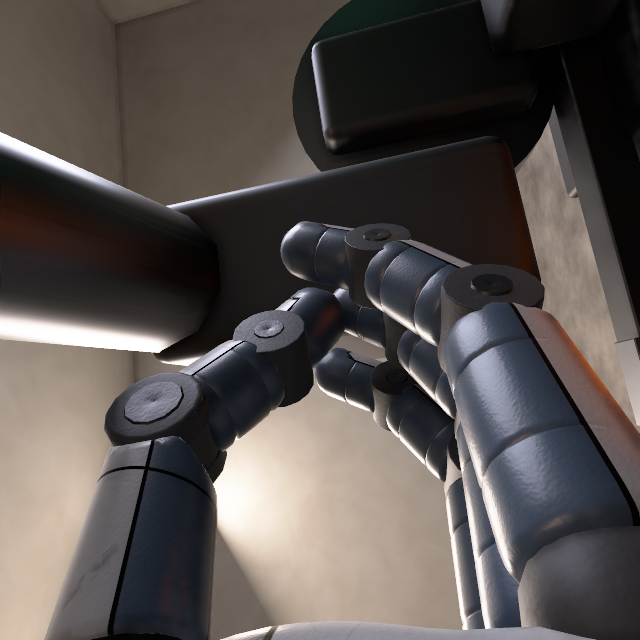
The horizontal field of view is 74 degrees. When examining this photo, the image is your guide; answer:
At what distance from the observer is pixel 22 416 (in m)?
2.516

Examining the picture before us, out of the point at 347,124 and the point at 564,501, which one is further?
the point at 347,124

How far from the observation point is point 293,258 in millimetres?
112

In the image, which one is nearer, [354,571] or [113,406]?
[113,406]

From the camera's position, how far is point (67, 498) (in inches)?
108.06

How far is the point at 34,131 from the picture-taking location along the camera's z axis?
9.806ft

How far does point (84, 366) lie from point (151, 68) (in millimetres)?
3006

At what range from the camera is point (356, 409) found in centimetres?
330.0

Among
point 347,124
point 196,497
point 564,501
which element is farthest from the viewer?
point 347,124

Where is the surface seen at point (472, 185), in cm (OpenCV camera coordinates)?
(6.5, -5.8, 18.2)

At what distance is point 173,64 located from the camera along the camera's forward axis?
4123 mm

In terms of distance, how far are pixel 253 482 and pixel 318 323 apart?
138.30 inches

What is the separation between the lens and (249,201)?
19.9 cm

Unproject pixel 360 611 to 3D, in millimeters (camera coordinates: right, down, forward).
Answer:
(293, 2110, 3067)

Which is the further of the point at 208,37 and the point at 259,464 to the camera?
the point at 208,37

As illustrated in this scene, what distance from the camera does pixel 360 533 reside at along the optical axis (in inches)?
124.07

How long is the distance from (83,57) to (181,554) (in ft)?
15.694

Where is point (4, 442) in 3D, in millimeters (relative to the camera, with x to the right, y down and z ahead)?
(-1769, 687, 2375)

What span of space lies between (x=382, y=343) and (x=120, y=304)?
0.096 meters

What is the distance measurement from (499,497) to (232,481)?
11.915ft

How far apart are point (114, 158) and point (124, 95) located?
0.750 metres

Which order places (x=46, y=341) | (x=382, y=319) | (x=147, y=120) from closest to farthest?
(x=382, y=319), (x=46, y=341), (x=147, y=120)

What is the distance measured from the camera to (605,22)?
0.285 meters
